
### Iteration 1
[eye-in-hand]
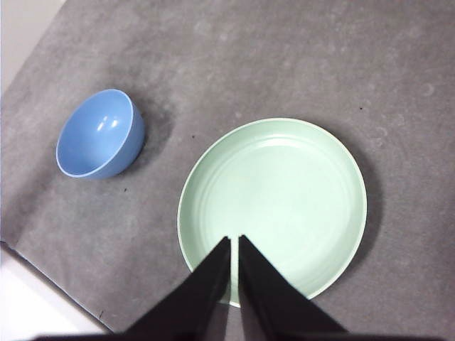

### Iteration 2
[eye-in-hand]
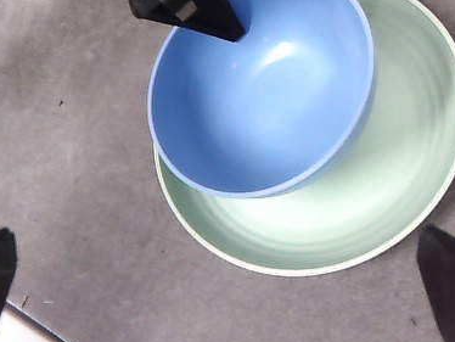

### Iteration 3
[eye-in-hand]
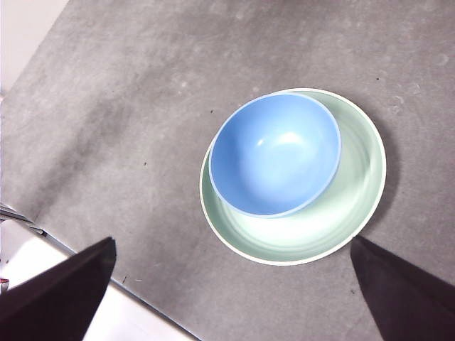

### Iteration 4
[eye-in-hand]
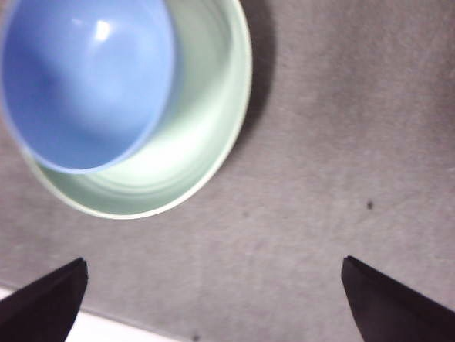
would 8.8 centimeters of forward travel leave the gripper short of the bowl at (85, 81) Yes
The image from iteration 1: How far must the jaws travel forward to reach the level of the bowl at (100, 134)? 37.8 centimeters
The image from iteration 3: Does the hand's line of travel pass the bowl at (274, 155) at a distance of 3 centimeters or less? No
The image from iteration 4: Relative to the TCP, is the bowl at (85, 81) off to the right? No
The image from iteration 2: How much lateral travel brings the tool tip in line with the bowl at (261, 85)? Right 2.9 centimeters
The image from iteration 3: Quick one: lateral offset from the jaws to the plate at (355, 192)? Right 12.2 centimeters
